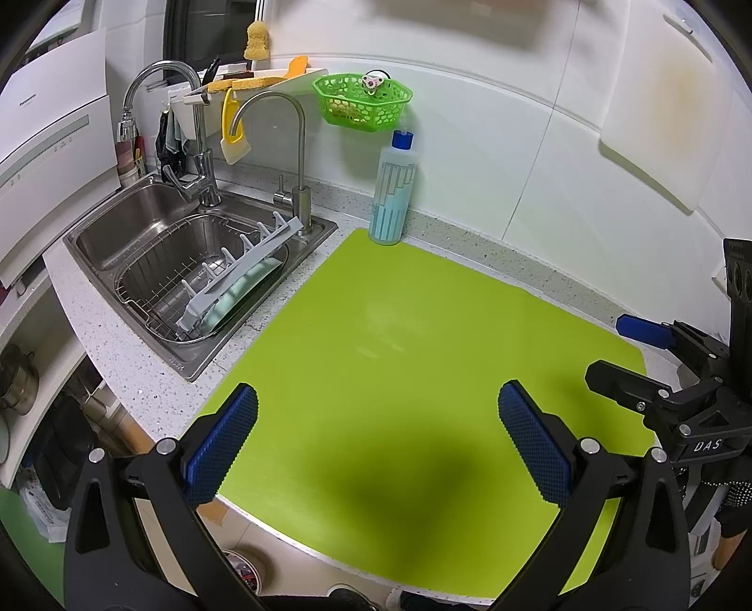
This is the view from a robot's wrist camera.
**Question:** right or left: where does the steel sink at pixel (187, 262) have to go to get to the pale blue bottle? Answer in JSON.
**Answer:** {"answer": "right"}

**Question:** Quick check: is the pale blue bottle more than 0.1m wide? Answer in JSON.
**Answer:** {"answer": false}

